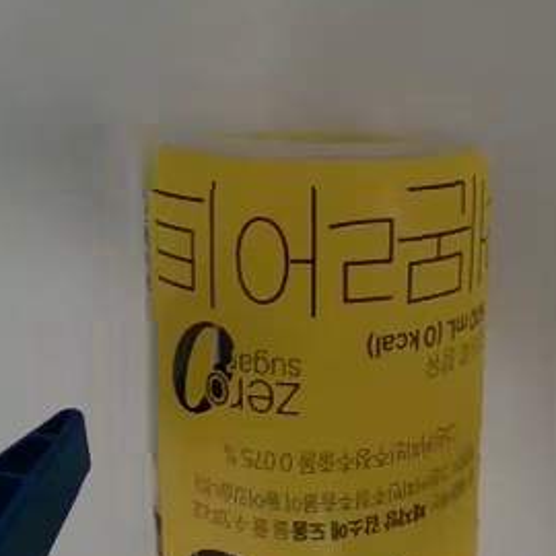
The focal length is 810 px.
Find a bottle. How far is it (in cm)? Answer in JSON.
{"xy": [318, 499], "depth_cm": 12.8}
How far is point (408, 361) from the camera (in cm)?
12.9
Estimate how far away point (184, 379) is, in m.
0.132
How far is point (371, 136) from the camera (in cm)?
18.1
